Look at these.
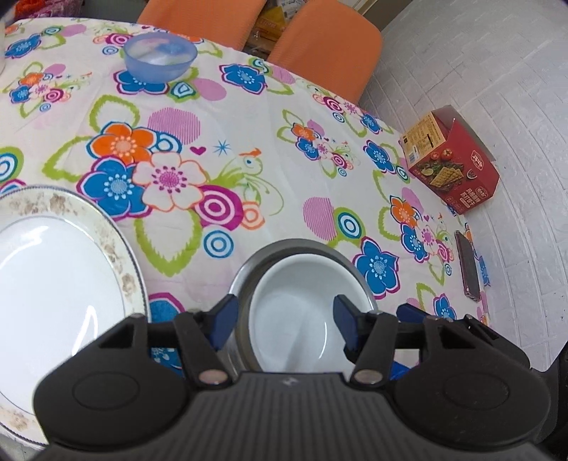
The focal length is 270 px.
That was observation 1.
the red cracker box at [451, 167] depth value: 19.0 in.
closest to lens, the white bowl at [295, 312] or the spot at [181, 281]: The spot at [181, 281].
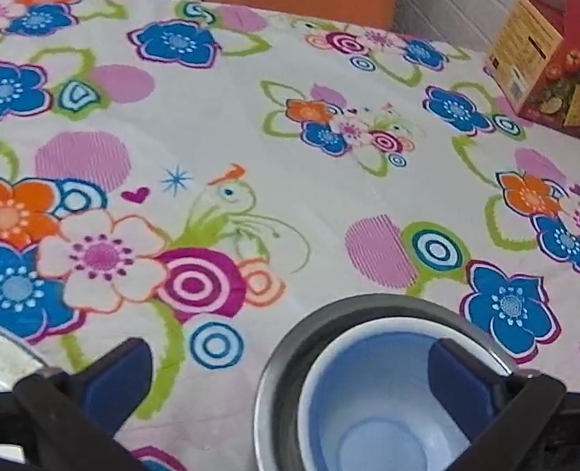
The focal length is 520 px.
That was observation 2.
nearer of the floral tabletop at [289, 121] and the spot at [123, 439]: The spot at [123, 439].
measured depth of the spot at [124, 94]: 14.4 in.
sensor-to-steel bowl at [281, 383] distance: 8.1 in.
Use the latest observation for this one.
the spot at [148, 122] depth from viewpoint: 13.8 in.
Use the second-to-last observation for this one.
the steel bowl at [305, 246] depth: 8.7 in.
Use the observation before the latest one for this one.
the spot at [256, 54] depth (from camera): 35.9 in.
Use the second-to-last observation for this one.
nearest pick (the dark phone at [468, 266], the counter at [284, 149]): The counter.
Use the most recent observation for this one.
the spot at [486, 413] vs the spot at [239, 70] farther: The spot at [239, 70].
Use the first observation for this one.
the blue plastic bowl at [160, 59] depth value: 11.0 in.
